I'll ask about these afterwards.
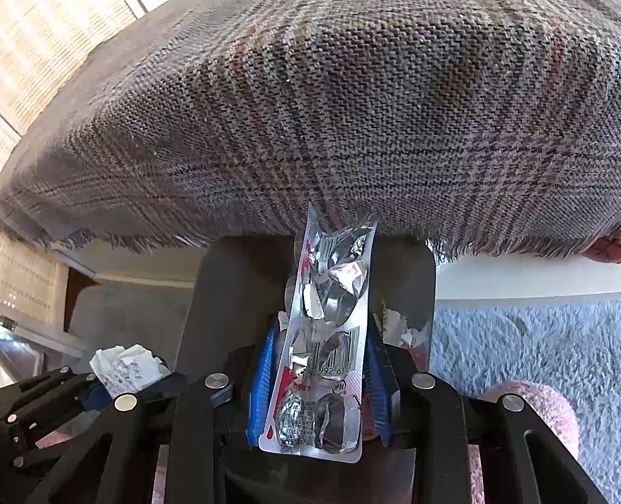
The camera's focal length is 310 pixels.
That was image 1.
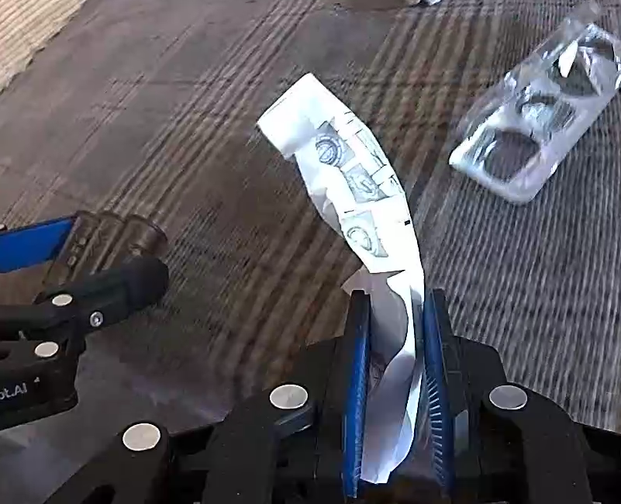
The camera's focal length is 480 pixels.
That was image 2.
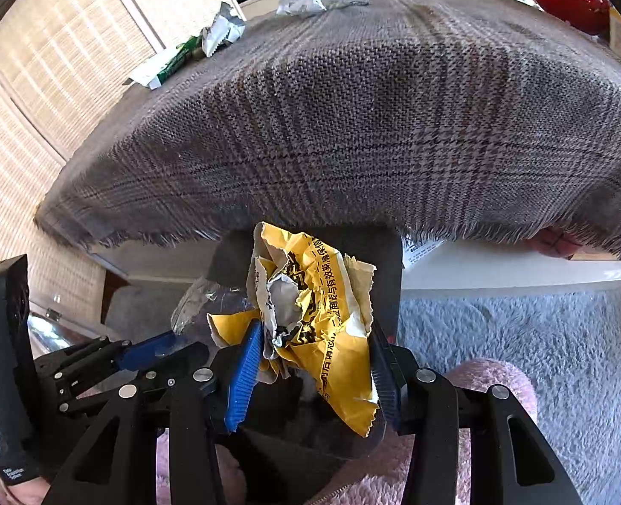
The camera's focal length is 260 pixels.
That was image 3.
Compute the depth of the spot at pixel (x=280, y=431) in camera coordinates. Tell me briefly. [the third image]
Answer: 165 millimetres.
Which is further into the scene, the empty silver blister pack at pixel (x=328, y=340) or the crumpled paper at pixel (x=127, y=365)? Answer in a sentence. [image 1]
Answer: That would be the crumpled paper.
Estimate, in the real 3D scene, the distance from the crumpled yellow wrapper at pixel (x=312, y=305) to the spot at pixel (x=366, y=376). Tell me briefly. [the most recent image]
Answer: Best guess: 38 millimetres.
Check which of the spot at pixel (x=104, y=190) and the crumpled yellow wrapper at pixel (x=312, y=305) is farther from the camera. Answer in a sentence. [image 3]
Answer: The spot at pixel (x=104, y=190) is farther.
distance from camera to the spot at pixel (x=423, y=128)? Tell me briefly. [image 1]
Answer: About 114 millimetres.
